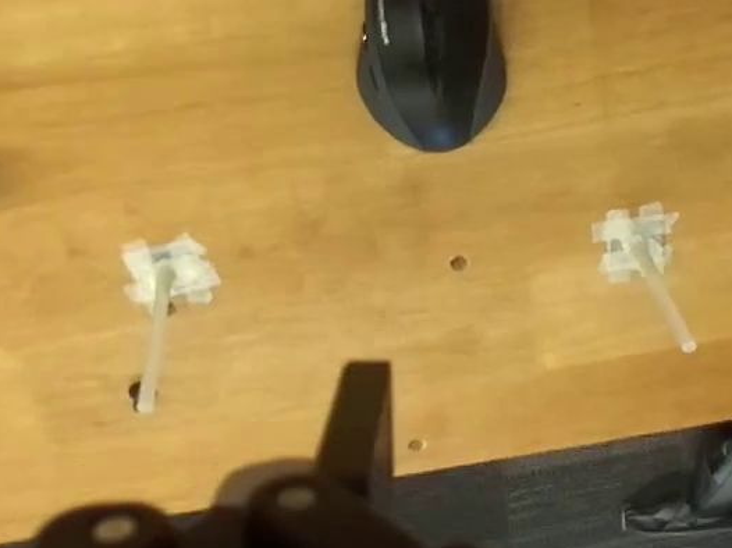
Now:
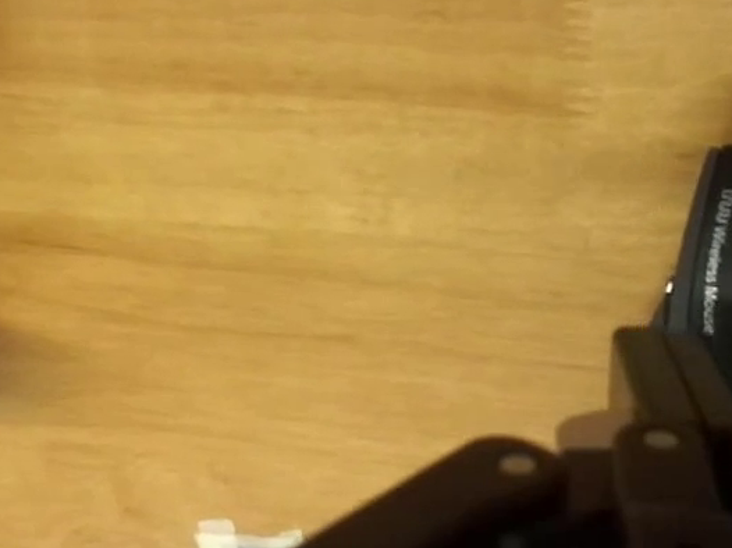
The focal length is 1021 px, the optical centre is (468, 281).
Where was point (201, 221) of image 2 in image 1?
[98, 53]
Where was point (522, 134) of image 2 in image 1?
out of view
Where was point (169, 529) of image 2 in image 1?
[102, 256]
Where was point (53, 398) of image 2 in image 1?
[14, 189]
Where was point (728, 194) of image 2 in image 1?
out of view
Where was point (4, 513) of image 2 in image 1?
out of view
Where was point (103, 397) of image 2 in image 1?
[48, 179]
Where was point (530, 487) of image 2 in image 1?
on the gripper
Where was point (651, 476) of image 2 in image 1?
on the gripper
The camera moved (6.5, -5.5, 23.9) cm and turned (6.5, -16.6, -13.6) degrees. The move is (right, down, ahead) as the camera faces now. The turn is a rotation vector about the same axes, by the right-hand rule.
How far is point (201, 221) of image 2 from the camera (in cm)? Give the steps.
Match in image 1: (98, 53)
Lens distortion: small
With the camera's turn undone = (98, 53) rotated by (-6.5, 16.6, 13.6) degrees = (456, 140)
Disparity in x = 456 - 201 = 255 px
Pixels from centre = 456 - 468 = -12 px
Depth = (focal length × move right - pixels from centre × move ahead) / disparity = (1021 × 6.5 - (-12) × 23.9) / 255 = (6636.5 - (-286.8)) / 255 = 6923.3 / 255 = 27.2 cm
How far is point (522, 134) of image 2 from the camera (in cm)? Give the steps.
Match in image 1: out of view, so can't triangulate
Depth by eye ≈ 23.9 cm
